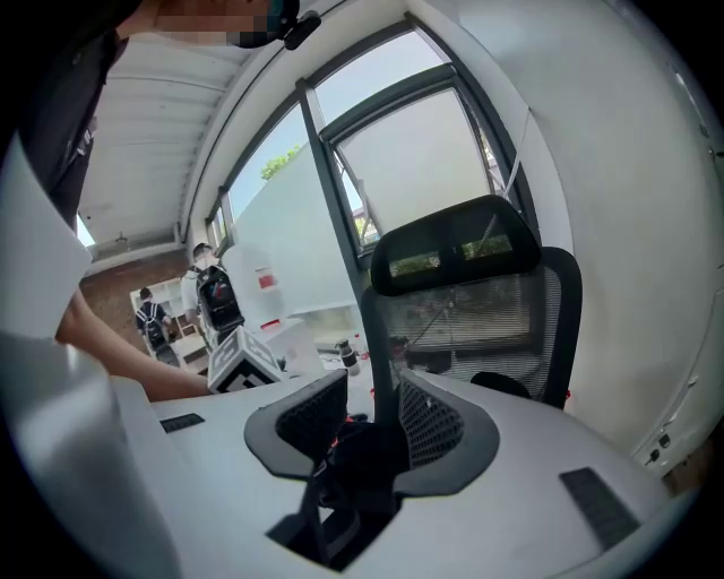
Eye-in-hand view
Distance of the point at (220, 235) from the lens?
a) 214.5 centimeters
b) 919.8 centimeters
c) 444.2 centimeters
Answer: a
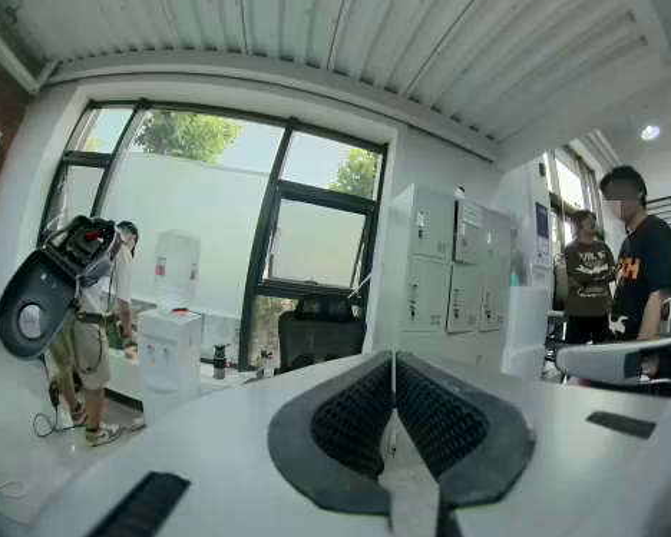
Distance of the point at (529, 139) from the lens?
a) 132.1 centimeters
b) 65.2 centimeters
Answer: a
